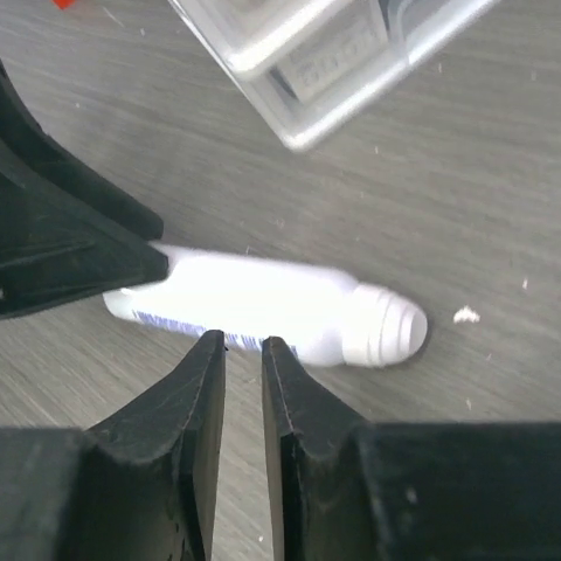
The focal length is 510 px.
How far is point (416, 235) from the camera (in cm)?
23.8
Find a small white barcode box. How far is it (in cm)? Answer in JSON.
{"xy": [313, 55], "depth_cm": 23.4}
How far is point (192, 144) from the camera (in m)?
0.317
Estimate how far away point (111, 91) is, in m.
0.367
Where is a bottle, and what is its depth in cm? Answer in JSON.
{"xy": [345, 320], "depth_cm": 20.4}
